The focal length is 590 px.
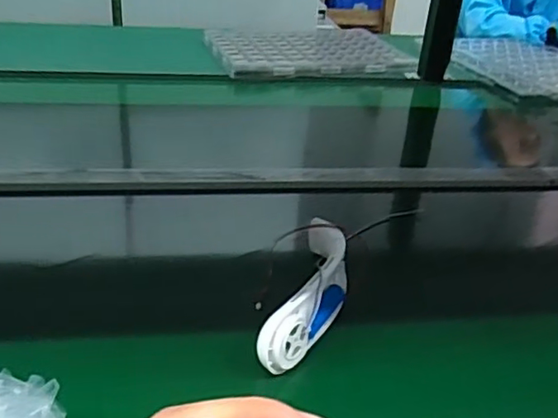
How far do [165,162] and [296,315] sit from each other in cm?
132.2

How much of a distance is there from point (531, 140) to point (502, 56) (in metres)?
0.529

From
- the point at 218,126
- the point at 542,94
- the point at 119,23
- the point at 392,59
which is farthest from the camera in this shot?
the point at 218,126

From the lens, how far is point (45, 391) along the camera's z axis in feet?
1.271

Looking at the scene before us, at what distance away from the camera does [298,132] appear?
1.811 m

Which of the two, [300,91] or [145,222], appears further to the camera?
[145,222]

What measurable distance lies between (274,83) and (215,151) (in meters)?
0.598

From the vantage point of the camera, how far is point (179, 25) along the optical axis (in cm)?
149.0

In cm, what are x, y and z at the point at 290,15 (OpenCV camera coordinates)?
(3.0, -51.1, 155.1)

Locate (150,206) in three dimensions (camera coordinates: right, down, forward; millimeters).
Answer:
(-405, -9, 1846)

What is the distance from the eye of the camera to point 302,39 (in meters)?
1.399

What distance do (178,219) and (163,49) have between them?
609mm

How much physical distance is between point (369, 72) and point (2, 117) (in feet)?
3.461

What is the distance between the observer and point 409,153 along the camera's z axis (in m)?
1.317

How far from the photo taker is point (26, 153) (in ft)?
5.552

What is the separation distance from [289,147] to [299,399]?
136.6cm

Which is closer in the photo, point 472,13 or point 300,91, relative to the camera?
point 300,91

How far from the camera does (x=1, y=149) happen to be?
5.512ft

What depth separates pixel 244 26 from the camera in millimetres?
1507

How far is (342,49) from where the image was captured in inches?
52.51

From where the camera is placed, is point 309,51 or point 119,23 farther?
point 119,23

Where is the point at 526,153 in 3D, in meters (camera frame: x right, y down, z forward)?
(0.774, -0.175, 1.842)

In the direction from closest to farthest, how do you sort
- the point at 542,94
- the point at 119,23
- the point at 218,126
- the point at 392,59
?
the point at 542,94
the point at 392,59
the point at 119,23
the point at 218,126
